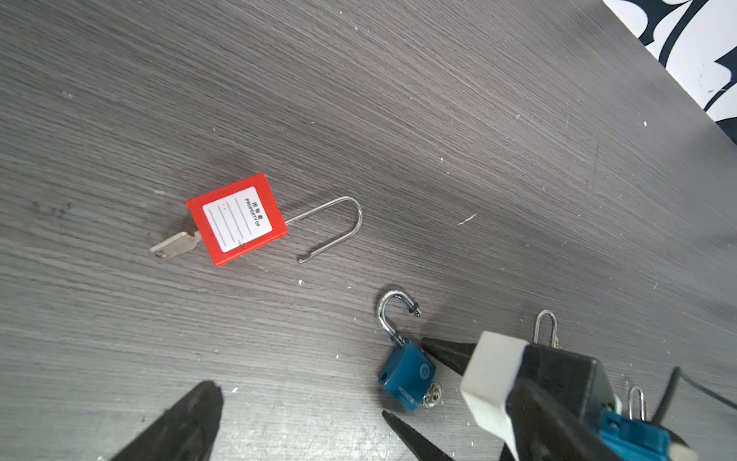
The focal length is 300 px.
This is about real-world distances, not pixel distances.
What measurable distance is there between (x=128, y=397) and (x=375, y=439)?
6.46 inches

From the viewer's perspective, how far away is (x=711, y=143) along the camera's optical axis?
1.750ft

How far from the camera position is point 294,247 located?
0.207 meters

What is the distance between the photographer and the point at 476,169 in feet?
0.939

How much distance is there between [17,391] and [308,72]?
23.6 cm

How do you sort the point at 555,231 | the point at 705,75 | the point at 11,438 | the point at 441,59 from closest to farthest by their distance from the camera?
the point at 11,438 → the point at 441,59 → the point at 555,231 → the point at 705,75

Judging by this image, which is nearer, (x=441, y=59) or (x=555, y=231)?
(x=441, y=59)

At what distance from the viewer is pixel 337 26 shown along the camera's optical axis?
0.756 feet

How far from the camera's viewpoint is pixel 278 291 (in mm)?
201

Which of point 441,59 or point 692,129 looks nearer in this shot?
point 441,59

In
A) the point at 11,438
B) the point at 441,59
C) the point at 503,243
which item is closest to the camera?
the point at 11,438

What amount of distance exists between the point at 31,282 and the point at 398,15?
0.298 metres

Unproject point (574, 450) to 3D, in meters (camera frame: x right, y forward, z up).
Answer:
(0.046, 0.069, -0.047)

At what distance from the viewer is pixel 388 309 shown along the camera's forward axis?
9.35 inches

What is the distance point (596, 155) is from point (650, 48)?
0.261 m

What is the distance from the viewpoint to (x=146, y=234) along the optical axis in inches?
6.70

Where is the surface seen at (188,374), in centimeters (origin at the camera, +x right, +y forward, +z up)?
(-10.7, 17.6, -8.0)

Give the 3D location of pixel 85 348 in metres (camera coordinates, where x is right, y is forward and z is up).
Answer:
(-0.151, 0.156, -0.059)

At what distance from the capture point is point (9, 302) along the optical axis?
0.144 metres

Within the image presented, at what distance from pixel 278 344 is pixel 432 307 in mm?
127

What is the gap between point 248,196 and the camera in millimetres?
177

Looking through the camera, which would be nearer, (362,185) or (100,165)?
(100,165)

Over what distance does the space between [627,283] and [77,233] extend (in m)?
0.544
